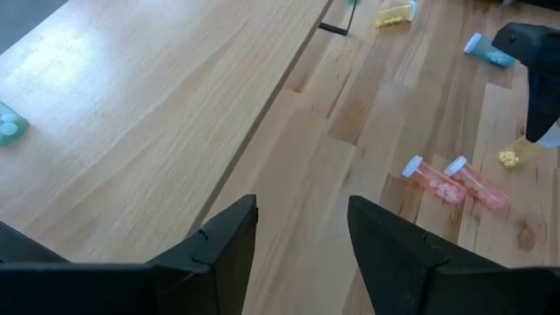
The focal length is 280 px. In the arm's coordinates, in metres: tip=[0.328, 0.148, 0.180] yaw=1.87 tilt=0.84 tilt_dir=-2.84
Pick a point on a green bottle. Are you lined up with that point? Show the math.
Green bottle: at (14, 123)
Spot straight below the gripper: (293, 271)
Offset right in the image ≈ -0.175 m
Offset up in the image ≈ 0.066 m
Image right, in the arm's axes = (cos(yaw), sin(yaw)) = (cos(1.87), sin(1.87)) = (-0.295, 0.956)
Image up, in the arm's axes = (-sin(yaw), cos(yaw)) = (-0.956, -0.295)
Move = offset right * image right + offset up * image up = -0.175 * (-0.295, 0.956) + 0.066 * (-0.956, -0.295) = (-0.011, -0.187) m
Target = tip + move = (0.328, 0.148) + (-0.011, -0.187) = (0.317, -0.039) m
Distance to move = sqrt((-0.011)^2 + (-0.187)^2) = 0.187 m
Lined up (within 0.02 m)? 0.187 >= 0.02, so no
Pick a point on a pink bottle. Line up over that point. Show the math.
Pink bottle: at (436, 183)
Spot straight below the gripper: (293, 271)
Offset right in the image ≈ 0.161 m
Offset up in the image ≈ 0.093 m
Image right, in the arm's axes = (cos(yaw), sin(yaw)) = (cos(1.87), sin(1.87)) = (-0.295, 0.956)
Image up, in the arm's axes = (-sin(yaw), cos(yaw)) = (-0.956, -0.295)
Move = offset right * image right + offset up * image up = 0.161 * (-0.295, 0.956) + 0.093 * (-0.956, -0.295) = (-0.136, 0.126) m
Target = tip + move = (0.328, 0.148) + (-0.136, 0.126) = (0.192, 0.274) m
Distance to move = sqrt((-0.136)^2 + 0.126^2) = 0.185 m
Lined up already (within 0.02 m)? 0.185 >= 0.02, so no
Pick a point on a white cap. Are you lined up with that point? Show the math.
White cap: at (416, 158)
Spot straight below the gripper: (293, 271)
Offset right in the image ≈ 0.137 m
Offset up in the image ≈ 0.114 m
Image right, in the arm's axes = (cos(yaw), sin(yaw)) = (cos(1.87), sin(1.87)) = (-0.295, 0.956)
Image up, in the arm's axes = (-sin(yaw), cos(yaw)) = (-0.956, -0.295)
Move = offset right * image right + offset up * image up = 0.137 * (-0.295, 0.956) + 0.114 * (-0.956, -0.295) = (-0.149, 0.097) m
Target = tip + move = (0.328, 0.148) + (-0.149, 0.097) = (0.179, 0.245) m
Distance to move = sqrt((-0.149)^2 + 0.097^2) = 0.178 m
Lined up (within 0.02 m)? 0.178 >= 0.02, so no
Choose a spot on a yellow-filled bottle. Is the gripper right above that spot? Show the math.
Yellow-filled bottle: at (391, 16)
Spot straight below the gripper: (293, 271)
Offset right in the image ≈ 0.155 m
Offset up in the image ≈ 0.363 m
Image right, in the arm's axes = (cos(yaw), sin(yaw)) = (cos(1.87), sin(1.87)) = (-0.295, 0.956)
Image up, in the arm's axes = (-sin(yaw), cos(yaw)) = (-0.956, -0.295)
Move = offset right * image right + offset up * image up = 0.155 * (-0.295, 0.956) + 0.363 * (-0.956, -0.295) = (-0.393, 0.041) m
Target = tip + move = (0.328, 0.148) + (-0.393, 0.041) = (-0.065, 0.189) m
Distance to move = sqrt((-0.393)^2 + 0.041^2) = 0.395 m
Lined up (within 0.02 m)? 0.395 >= 0.02, so no
